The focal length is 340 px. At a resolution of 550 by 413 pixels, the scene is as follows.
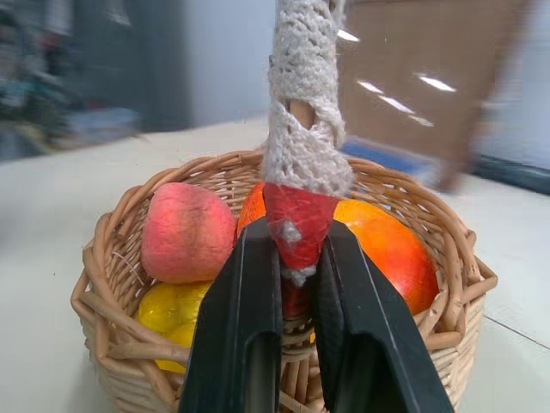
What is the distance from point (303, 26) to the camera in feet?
0.213

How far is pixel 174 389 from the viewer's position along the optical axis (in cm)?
10.5

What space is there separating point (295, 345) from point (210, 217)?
12.2 centimetres

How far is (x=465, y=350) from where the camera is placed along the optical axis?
0.126 metres

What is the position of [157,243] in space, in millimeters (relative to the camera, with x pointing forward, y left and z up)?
(185, 62, -20)

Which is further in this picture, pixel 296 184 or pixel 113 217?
pixel 113 217

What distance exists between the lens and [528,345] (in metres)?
0.244

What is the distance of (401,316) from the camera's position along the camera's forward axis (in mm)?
61

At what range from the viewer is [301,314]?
7.7cm

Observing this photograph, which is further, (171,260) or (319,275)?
(171,260)

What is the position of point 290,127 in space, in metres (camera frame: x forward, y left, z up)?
(0.065, -0.004, 0.015)

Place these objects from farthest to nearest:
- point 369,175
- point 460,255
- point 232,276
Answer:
point 369,175, point 460,255, point 232,276

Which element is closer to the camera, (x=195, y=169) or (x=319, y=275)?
(x=319, y=275)

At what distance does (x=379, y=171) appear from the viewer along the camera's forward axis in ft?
0.746

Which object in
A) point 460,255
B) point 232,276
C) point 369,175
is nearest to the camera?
point 232,276

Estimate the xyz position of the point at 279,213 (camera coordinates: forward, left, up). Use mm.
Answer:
(66, -2, -2)

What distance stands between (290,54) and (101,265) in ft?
0.436

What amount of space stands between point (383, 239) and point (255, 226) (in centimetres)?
11.2

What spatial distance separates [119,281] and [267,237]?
5.92 inches

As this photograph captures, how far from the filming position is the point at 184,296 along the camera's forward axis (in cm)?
19.2

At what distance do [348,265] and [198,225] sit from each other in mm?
137

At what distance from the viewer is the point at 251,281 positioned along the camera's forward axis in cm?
6.1
